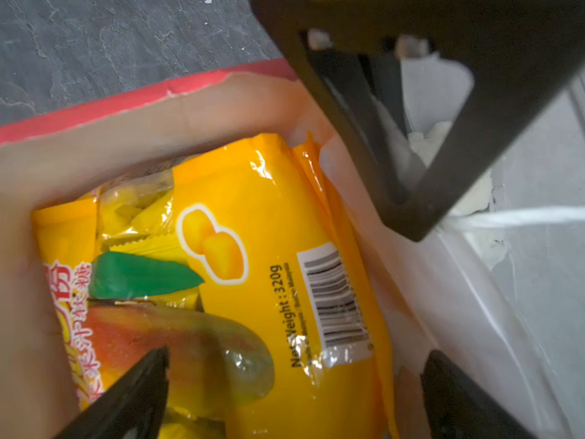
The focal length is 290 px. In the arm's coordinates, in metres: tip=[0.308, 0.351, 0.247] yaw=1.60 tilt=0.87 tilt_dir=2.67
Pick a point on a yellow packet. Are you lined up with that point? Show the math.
Yellow packet: pixel (283, 213)
Going straight down, the gripper lands at: (269, 348)
Offset right in the image ≈ 0.000 m
Offset up in the image ≈ 0.047 m
Image right, in the arm's axes = (cos(yaw), sin(yaw)) = (cos(1.60), sin(1.60)) = (-0.029, 1.000)
Image up, in the arm's axes = (-sin(yaw), cos(yaw)) = (-1.000, -0.029)
Move = offset right · image right + offset up · image up = 0.000 · (-0.029, 1.000) + 0.047 · (-1.000, -0.029) = (-0.047, -0.001) m
Target = tip + move = (0.308, 0.351) + (-0.047, -0.001) = (0.261, 0.350) m
Distance to move = √((-0.047)² + (-0.001)²) = 0.047 m
Lined up (within 0.02 m)? 0.047 ≥ 0.02, so no
